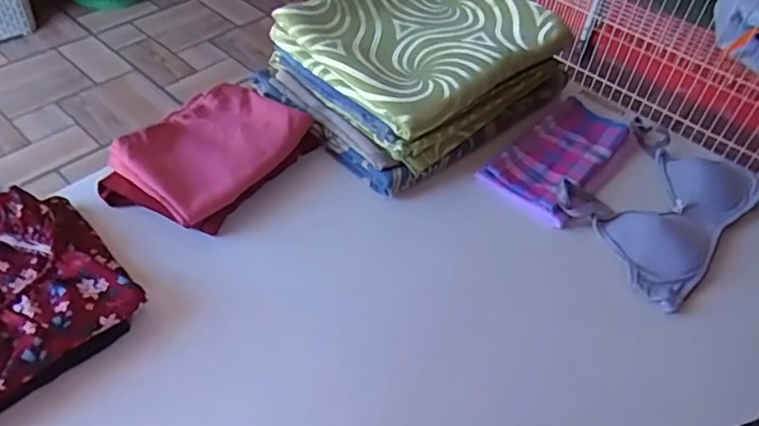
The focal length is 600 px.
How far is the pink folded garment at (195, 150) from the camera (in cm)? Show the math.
Edge pixels: (115, 207), (252, 89)
Physical size ≈ 22.1 cm
Size in pixels = √((252 - 115)² + (207 - 89)²) = 181 px
Distance from the camera = focal length × physical size / size in pixels = 600 × 22.1 / 181 = 73.3 cm
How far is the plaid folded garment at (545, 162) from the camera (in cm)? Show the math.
Edge pixels: (612, 119), (527, 208)
Physical size ≈ 16.5 cm
Size in pixels = √((612 - 527)² + (208 - 119)²) = 123 px
Distance from the camera = focal length × physical size / size in pixels = 600 × 16.5 / 123 = 80.5 cm
